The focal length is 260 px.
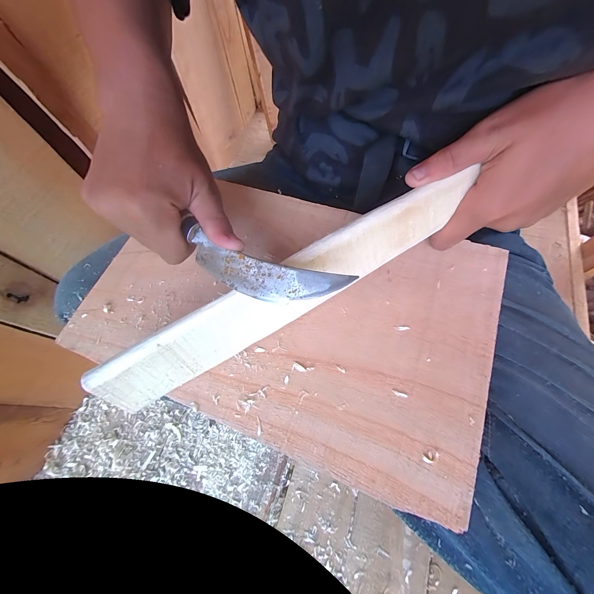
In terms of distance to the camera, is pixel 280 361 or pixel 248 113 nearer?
pixel 280 361

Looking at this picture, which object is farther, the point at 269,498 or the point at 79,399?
the point at 79,399

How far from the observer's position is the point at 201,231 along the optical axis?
0.594ft

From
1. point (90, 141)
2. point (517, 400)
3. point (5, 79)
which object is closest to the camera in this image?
point (517, 400)

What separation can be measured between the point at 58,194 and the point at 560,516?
50.9 centimetres

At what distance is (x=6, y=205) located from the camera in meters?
0.260

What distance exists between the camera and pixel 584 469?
0.494 feet

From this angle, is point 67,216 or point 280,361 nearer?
point 280,361

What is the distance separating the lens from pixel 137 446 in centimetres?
36.8

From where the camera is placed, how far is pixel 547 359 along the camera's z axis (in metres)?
0.193

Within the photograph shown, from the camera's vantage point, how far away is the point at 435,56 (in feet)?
0.514

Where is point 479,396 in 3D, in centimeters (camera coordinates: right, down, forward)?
(12.2, 6.6, 17.4)

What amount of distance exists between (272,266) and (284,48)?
18.1 cm

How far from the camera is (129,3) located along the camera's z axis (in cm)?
18.6

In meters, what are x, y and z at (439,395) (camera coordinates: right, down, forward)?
(0.096, 0.066, 0.177)

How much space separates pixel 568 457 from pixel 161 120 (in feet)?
1.077

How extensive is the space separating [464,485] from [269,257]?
0.682ft

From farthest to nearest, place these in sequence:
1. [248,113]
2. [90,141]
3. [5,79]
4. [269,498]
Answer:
1. [248,113]
2. [269,498]
3. [90,141]
4. [5,79]

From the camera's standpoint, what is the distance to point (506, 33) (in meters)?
0.141

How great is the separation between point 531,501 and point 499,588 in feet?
0.189

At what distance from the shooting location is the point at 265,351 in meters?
0.200

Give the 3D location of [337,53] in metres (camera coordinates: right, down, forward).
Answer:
(0.029, -0.173, 0.186)

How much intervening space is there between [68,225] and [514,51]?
0.439 metres
